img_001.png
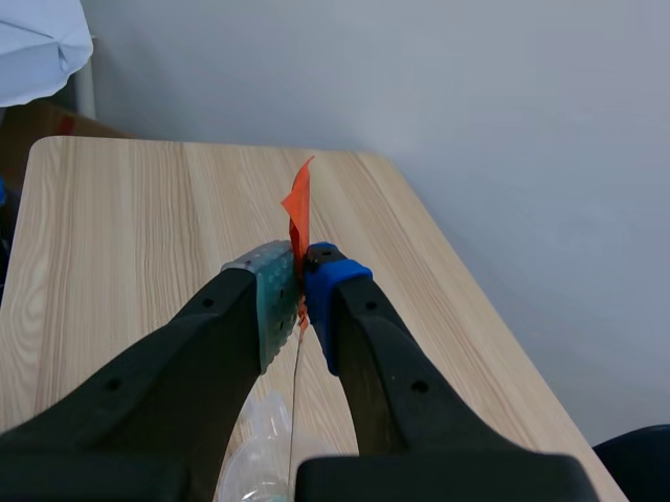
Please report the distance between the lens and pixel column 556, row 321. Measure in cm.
97.2
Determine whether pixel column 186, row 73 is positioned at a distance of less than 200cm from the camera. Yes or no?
yes
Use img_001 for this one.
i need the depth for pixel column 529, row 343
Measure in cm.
104.1
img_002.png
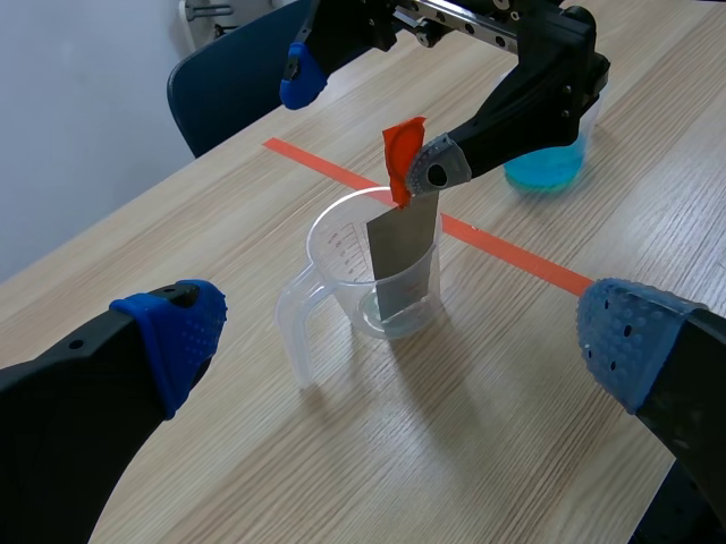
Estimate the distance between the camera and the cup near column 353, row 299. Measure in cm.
30.5
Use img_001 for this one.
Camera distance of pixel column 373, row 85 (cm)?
74.8
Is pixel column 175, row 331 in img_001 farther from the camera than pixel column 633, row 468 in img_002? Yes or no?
no
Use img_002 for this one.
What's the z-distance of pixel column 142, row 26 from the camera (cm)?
163.0
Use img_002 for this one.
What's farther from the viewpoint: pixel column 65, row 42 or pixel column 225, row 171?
pixel column 65, row 42
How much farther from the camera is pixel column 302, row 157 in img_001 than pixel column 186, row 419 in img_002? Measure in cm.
39.5
